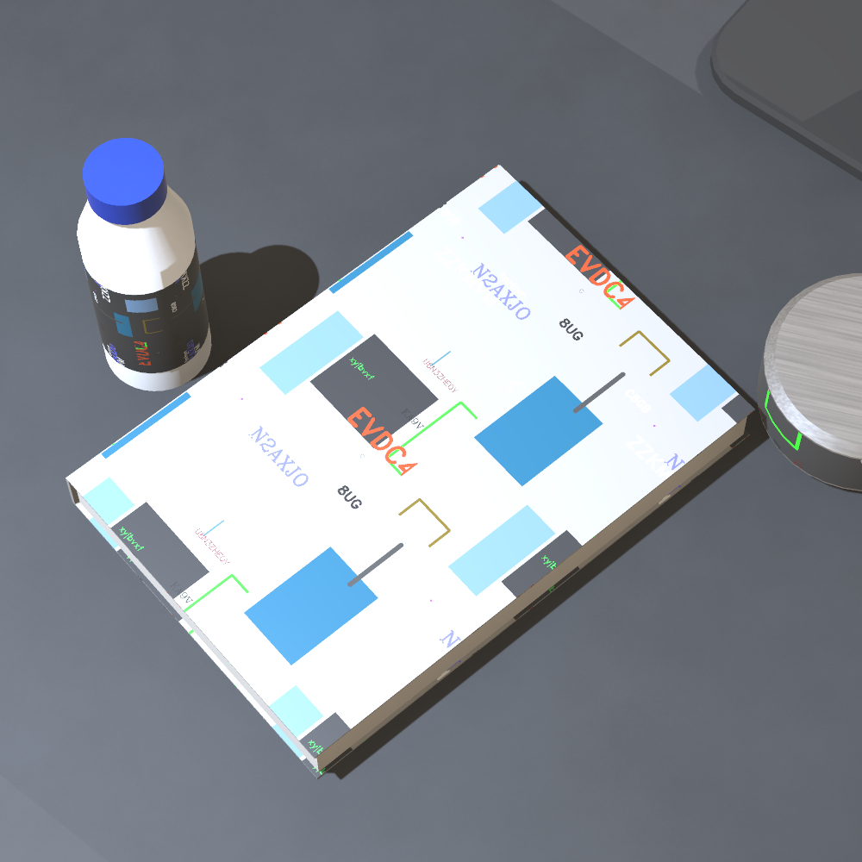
Pixel (134, 93) or the bottle at pixel (142, 268): which one is farther away from the camera?

Pixel (134, 93).

How far is pixel (776, 674) from me, looking through this camera?

Approximately 1.003 m.

Give me the depth of the book at pixel (409, 465).

Approximately 1.022 m.

Find the real distance, not the image one, between the bottle at pixel (142, 268) and pixel (502, 422).

Approximately 0.156 m.

Work out how far pixel (565, 270) is from the camera's viewpoint.

Approximately 1.064 m.

Could you estimate how far pixel (219, 371) is from the camera?

Approximately 1.043 m.

Check whether the distance from the camera to pixel (2, 756) is below 0.7 m.

No.

